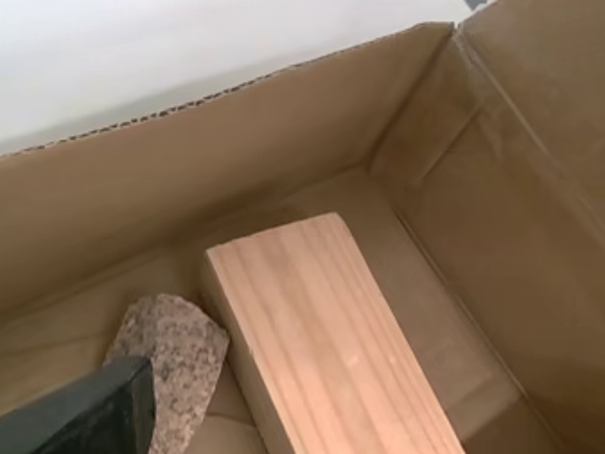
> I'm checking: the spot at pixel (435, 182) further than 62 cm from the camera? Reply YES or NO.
NO
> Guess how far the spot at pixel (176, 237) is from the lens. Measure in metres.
0.310 m
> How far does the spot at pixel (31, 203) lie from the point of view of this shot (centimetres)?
21.8 cm
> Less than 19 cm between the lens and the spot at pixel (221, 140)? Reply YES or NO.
NO
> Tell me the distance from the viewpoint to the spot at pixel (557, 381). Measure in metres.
0.302 m
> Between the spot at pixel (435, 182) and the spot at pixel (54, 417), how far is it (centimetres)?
25.5 cm
